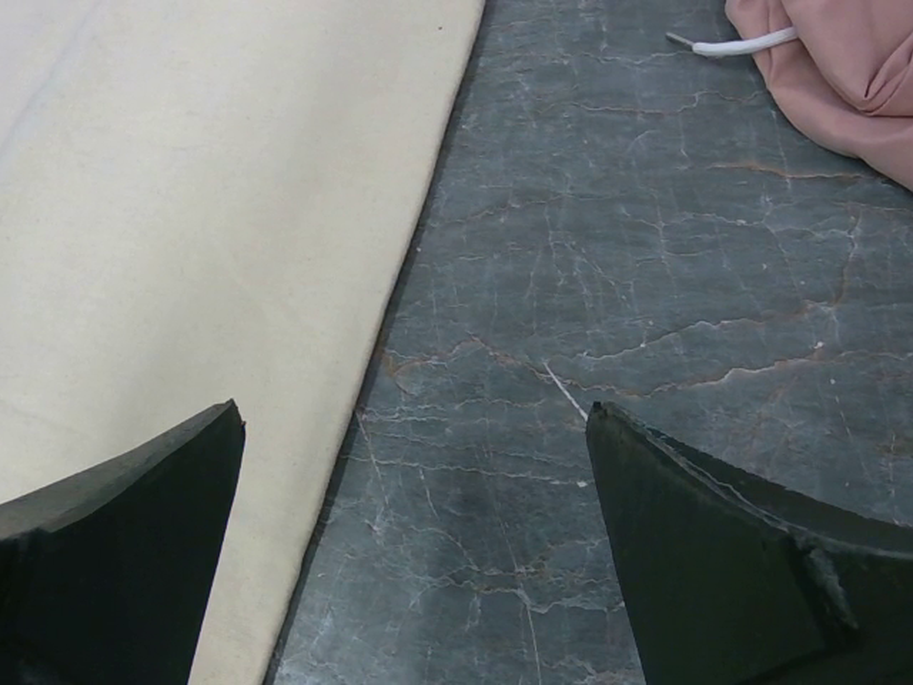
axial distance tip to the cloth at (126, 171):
19 cm.
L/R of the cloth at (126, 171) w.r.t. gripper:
Left.
